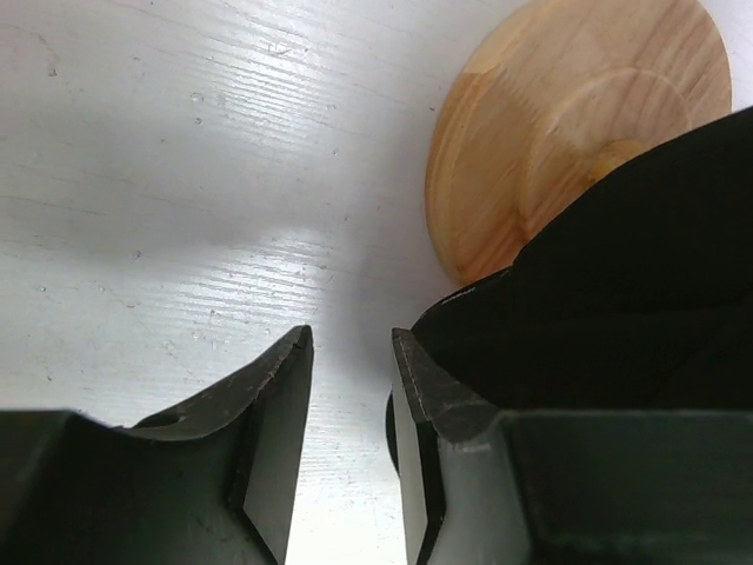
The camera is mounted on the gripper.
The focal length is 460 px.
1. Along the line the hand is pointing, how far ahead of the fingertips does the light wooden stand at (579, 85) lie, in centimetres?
9.2 cm
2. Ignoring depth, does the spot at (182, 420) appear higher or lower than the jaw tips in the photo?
Lower
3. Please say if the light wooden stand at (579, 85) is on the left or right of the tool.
Right
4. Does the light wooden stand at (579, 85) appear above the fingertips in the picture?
Yes
